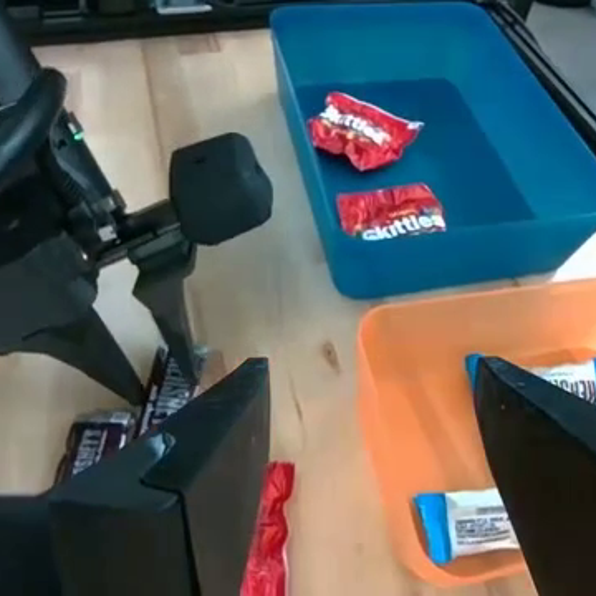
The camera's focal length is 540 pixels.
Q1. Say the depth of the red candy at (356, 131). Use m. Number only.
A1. 0.42

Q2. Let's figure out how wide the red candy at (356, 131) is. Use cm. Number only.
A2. 7

